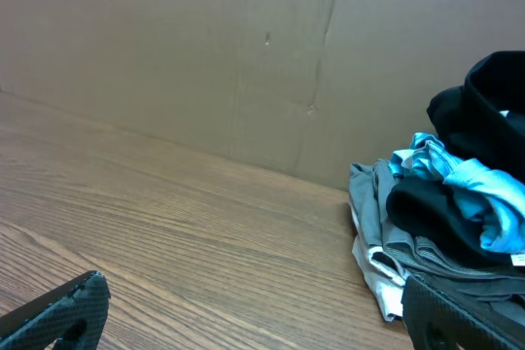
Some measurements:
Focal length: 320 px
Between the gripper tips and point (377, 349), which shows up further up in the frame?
the gripper tips

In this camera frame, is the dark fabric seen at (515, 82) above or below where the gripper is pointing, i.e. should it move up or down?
up

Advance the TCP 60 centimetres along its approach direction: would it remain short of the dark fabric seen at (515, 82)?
no

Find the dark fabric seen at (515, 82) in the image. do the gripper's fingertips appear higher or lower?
lower

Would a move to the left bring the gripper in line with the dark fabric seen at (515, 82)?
no

